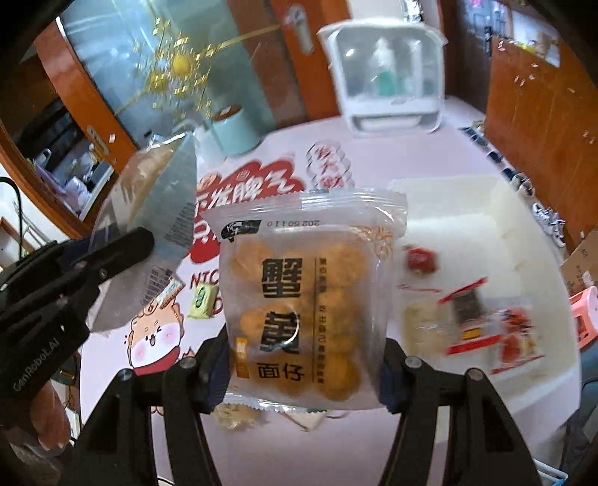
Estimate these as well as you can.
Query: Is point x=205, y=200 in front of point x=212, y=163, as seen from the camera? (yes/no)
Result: Yes.
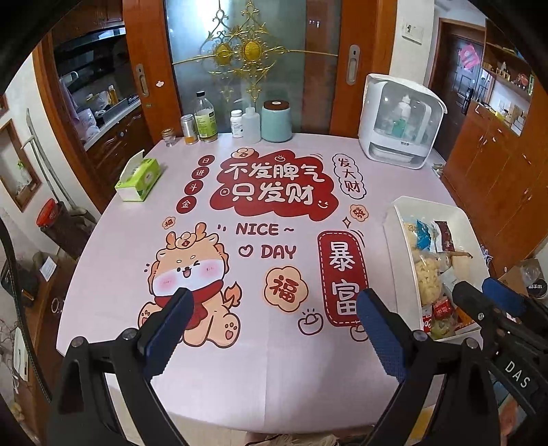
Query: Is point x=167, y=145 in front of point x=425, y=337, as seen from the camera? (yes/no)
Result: No.
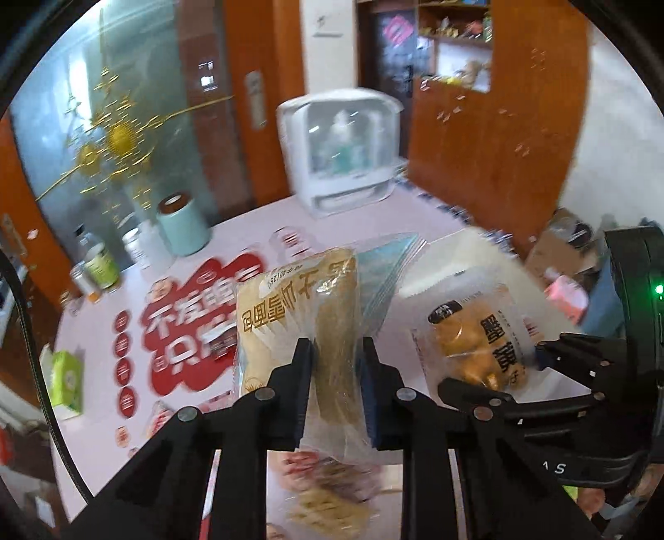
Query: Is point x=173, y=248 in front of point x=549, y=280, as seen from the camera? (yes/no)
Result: Yes.
